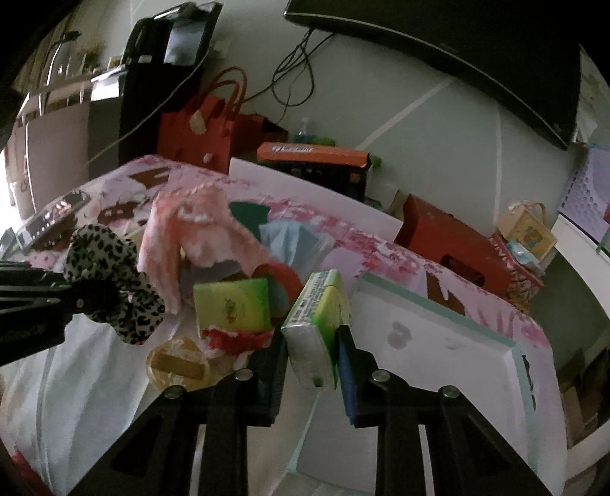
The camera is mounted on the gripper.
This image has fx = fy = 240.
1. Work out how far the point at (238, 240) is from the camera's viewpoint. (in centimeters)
About 20.8cm.
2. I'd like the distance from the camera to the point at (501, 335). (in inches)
About 10.0in.
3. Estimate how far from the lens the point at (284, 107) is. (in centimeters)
About 64.0cm.
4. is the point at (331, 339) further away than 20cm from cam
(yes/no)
No.
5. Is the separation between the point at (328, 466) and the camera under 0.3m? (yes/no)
Yes.
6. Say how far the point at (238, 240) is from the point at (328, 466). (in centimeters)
About 20.6cm.
